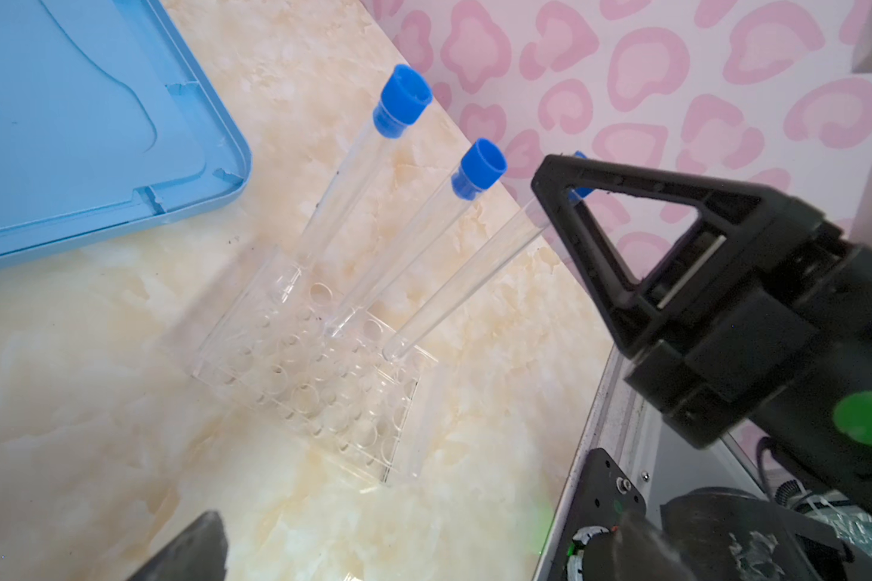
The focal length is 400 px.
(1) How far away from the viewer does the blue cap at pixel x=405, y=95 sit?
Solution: Approximately 13.7 cm
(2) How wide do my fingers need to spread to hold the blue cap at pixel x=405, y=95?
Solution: Approximately 1.5 cm
